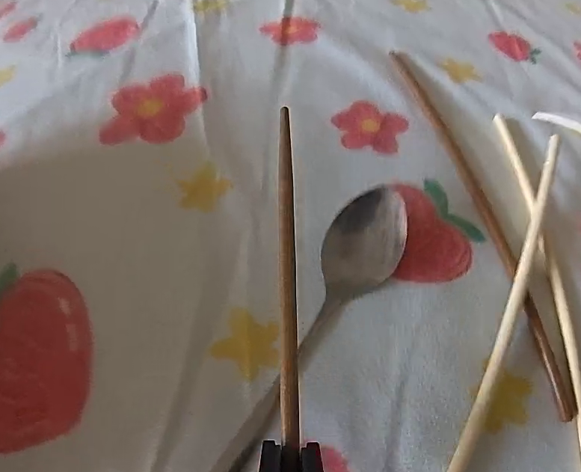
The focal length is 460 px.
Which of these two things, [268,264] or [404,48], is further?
[404,48]

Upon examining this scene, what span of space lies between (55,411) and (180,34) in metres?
0.227

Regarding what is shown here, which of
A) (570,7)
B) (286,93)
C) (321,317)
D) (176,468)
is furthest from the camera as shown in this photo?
(570,7)

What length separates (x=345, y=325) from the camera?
0.161 meters

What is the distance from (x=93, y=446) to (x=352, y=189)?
14.3cm

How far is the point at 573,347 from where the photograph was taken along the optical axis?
151mm

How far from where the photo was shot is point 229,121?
0.218 m

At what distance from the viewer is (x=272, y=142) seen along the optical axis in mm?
209

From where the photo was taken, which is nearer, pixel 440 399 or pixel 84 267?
pixel 440 399

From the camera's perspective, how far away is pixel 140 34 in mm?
271

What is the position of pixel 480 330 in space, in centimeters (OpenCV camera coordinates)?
(7.1, 3.3, 15.9)

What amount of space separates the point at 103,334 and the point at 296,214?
3.51 inches

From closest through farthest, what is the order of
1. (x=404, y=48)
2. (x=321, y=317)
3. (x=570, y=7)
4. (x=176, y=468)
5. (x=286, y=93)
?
1. (x=176, y=468)
2. (x=321, y=317)
3. (x=286, y=93)
4. (x=404, y=48)
5. (x=570, y=7)

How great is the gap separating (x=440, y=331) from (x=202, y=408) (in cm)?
8.9

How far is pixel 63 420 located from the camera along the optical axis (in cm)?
14.3

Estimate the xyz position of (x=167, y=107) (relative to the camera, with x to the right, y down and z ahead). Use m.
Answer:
(-0.062, -0.069, 0.227)

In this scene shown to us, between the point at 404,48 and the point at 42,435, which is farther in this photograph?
the point at 404,48

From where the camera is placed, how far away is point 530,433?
0.449 feet

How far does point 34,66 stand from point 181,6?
0.107 metres

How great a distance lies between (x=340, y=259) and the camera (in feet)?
0.574

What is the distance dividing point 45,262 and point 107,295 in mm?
38

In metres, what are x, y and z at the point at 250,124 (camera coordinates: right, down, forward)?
(-0.019, -0.054, 0.216)

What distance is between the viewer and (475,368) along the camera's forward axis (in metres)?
0.151
